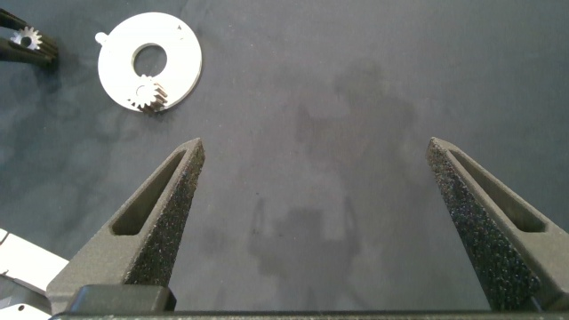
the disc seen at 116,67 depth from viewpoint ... 37.9 cm
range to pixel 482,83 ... 36.2 cm
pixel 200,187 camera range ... 36.0 cm
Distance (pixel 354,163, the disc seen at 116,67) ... 33.5 cm
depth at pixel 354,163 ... 35.6 cm
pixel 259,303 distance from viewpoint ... 33.8 cm
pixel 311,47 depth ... 37.9 cm
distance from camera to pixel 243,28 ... 38.7 cm
